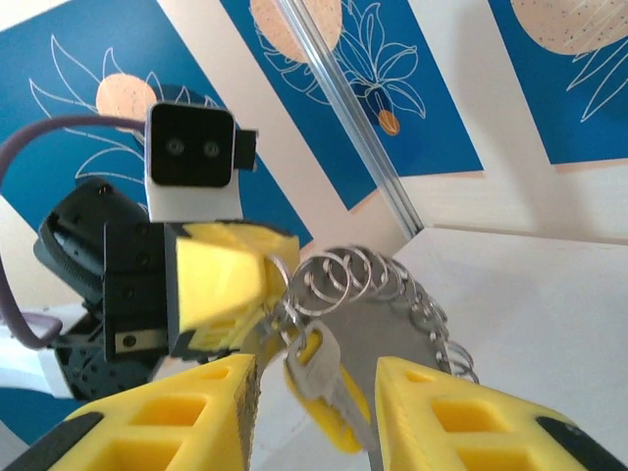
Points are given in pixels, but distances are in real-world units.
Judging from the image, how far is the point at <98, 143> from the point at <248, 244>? ~67.4 centimetres
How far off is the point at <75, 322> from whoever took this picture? That's 29.6 centimetres.
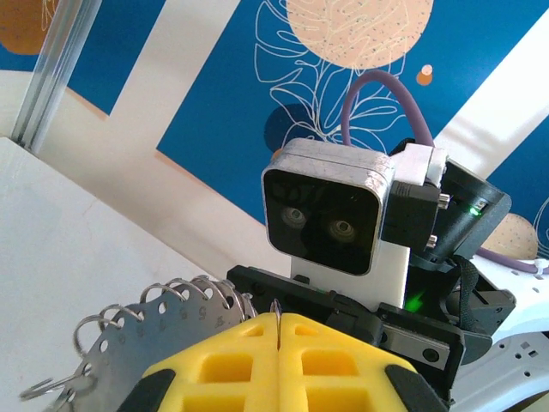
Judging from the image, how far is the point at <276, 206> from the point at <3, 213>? ~54.2 centimetres
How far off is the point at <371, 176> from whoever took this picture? That's 10.9 centimetres.
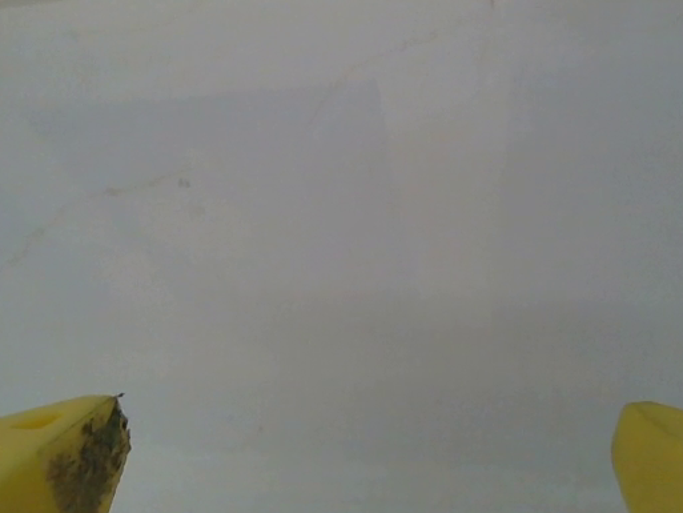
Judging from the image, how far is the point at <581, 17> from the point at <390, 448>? ~26.5 centimetres
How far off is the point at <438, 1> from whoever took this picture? That's 33.0 centimetres.
